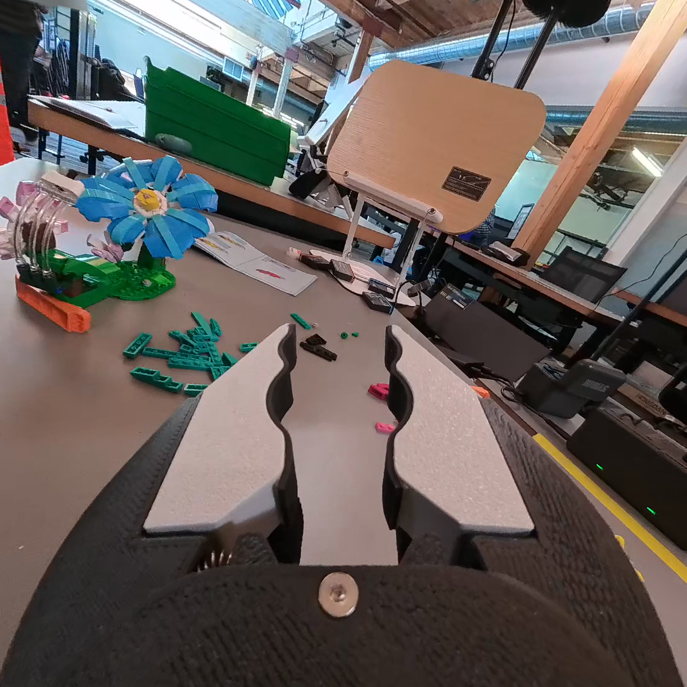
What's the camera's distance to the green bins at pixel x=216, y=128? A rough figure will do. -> 0.72 meters from the camera.
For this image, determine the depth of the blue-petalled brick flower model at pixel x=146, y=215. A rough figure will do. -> Around 0.32 meters.
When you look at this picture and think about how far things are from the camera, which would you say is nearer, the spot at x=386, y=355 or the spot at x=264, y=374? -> That's the spot at x=264, y=374.
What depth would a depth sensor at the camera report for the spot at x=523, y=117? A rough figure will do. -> Depth: 0.55 meters.
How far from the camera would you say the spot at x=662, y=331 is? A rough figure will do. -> 1.30 meters, roughly.
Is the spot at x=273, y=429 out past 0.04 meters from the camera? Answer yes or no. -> yes
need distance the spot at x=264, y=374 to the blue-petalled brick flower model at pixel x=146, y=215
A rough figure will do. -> About 0.30 meters apart.
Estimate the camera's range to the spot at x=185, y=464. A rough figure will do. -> Somewhere near 0.07 meters.
